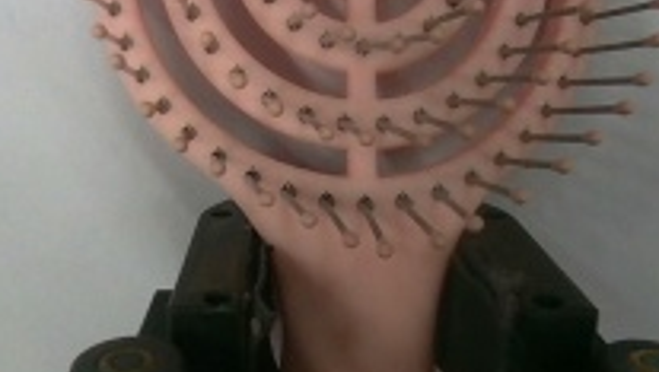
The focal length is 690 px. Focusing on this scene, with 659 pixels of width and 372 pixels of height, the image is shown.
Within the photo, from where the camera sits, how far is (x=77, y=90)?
0.322 ft

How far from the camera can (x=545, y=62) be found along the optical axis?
0.080m

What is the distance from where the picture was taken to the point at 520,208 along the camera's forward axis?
0.102 meters

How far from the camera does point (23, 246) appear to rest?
0.100 metres

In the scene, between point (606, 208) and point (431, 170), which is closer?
point (431, 170)

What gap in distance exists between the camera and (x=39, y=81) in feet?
0.320

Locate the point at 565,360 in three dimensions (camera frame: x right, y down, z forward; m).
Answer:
(0.023, 0.018, 0.070)

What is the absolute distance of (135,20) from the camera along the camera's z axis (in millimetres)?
77

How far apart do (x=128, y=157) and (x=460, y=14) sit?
5.2cm

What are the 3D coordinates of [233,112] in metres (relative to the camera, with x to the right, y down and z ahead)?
(-0.011, -0.008, 0.076)

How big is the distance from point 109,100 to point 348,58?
0.041 metres

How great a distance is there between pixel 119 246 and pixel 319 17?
0.048 metres

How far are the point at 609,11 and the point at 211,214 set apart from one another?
65mm

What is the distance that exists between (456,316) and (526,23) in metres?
0.033

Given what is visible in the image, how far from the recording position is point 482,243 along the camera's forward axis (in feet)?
0.264

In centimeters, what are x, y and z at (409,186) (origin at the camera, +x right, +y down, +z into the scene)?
(0.8, 0.0, 7.6)

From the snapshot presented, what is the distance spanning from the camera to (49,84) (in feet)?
0.320

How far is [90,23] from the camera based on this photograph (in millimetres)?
97

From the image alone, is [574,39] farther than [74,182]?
No

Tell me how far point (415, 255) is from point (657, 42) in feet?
0.121

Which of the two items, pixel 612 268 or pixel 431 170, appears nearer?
pixel 431 170
